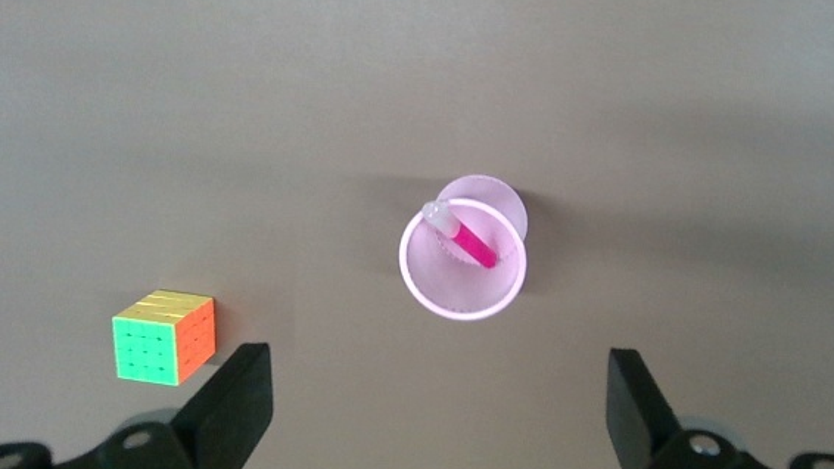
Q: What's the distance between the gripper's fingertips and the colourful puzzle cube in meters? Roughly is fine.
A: 0.43
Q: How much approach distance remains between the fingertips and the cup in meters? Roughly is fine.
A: 0.27
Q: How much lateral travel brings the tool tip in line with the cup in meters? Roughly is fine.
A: right: 0.03
